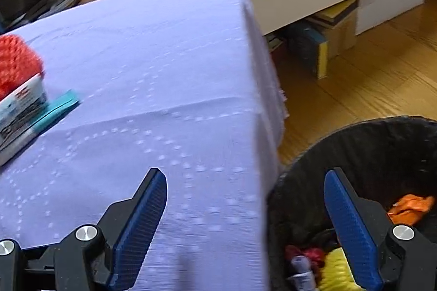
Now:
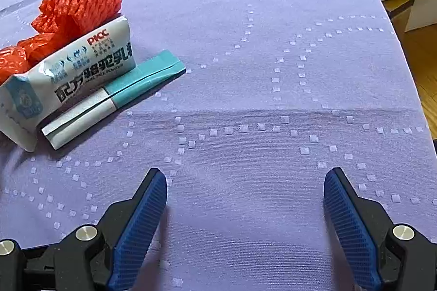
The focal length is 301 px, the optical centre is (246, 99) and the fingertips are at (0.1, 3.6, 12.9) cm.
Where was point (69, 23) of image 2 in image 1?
[10, 87]
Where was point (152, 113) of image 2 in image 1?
[55, 133]
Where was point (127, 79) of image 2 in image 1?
[43, 114]
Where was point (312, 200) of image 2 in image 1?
[138, 176]
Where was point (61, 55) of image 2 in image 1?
out of view
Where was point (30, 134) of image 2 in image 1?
out of view
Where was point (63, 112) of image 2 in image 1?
[6, 144]
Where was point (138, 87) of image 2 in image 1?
[48, 118]
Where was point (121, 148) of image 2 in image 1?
[37, 158]
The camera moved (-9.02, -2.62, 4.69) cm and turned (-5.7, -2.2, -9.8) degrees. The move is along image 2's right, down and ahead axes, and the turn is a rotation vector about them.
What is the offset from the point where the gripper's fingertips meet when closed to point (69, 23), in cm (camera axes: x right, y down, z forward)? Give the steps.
In image 1: (10, 87)
Lens distortion: too large to triangulate
Depth by eye ≈ 17.4 cm
Right of the camera ≈ -12.1 cm
Down from the camera ≈ -5.2 cm
From the fingertips = (right, down, depth) − fingertips = (-12.1, -5.2, 17.4) − (0.1, 3.6, 12.9) = (-12.2, -8.8, 4.5) cm
Would closing now pinch that exact spot? no
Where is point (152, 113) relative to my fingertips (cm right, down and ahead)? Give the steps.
In image 1: (55, 133)
Lens distortion: too large to triangulate
Depth by eye ≈ 15.7 cm
Right of the camera ≈ -5.1 cm
Down from the camera ≈ 0.8 cm
From the fingertips = (right, down, depth) − fingertips = (-5.1, 0.8, 15.7) − (0.1, 3.6, 12.9) = (-5.2, -2.8, 2.8) cm
Would closing now pinch that exact spot? no
